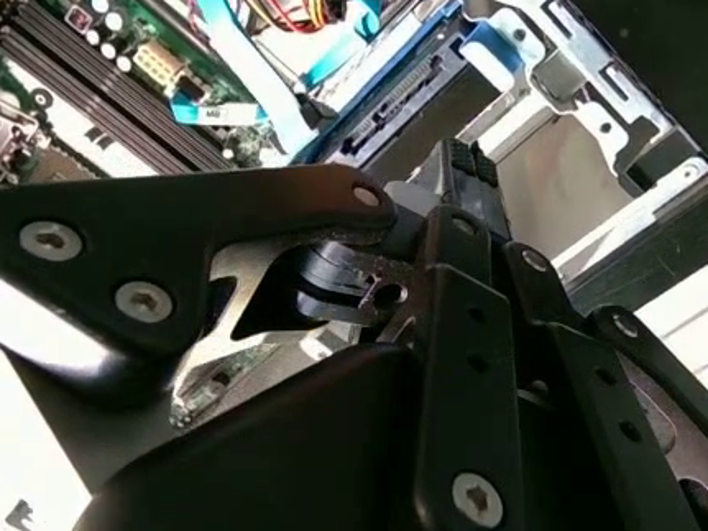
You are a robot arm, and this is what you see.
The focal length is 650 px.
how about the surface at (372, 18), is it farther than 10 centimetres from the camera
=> Yep.
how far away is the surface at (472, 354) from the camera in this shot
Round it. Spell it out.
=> Nine centimetres.
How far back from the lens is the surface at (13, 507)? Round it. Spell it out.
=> Thirty-nine centimetres.
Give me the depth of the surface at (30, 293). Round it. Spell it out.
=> Seven centimetres.
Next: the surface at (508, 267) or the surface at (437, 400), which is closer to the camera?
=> The surface at (437, 400).
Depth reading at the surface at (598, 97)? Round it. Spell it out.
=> Seventeen centimetres.
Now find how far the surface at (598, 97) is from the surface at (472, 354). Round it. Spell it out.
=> Eleven centimetres.
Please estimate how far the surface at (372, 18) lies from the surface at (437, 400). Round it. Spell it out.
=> Eighteen centimetres.
